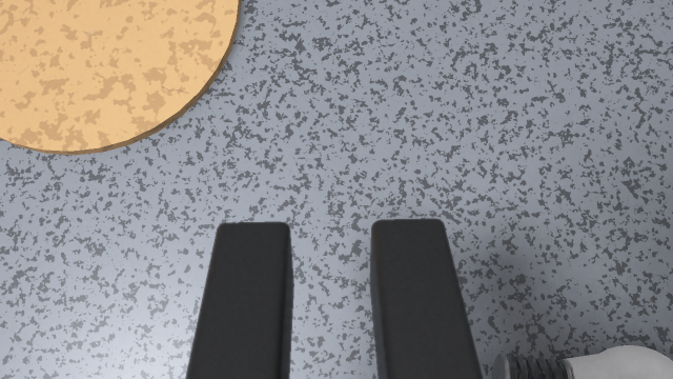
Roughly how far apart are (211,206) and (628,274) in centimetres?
12.4

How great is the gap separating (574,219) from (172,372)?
125 millimetres

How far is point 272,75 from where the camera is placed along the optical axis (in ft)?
0.652

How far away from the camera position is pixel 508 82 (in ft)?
0.646

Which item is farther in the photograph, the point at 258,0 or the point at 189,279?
the point at 258,0

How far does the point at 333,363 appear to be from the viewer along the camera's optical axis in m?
0.177

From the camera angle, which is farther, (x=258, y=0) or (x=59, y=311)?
(x=258, y=0)

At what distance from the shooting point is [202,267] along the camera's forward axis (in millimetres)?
184

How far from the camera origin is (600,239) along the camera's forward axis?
0.606ft

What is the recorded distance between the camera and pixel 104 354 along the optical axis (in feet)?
0.587

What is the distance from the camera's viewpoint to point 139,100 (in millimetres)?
193

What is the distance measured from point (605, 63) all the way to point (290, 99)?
10.0 cm

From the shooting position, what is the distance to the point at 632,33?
0.658ft

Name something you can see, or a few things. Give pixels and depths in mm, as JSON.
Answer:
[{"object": "coaster", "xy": [106, 68], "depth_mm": 196}]

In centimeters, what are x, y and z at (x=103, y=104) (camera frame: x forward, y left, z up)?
(19.3, 7.2, 2.6)

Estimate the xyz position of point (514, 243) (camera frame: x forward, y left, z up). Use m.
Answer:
(0.185, -0.053, -0.016)

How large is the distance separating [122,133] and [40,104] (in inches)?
1.10
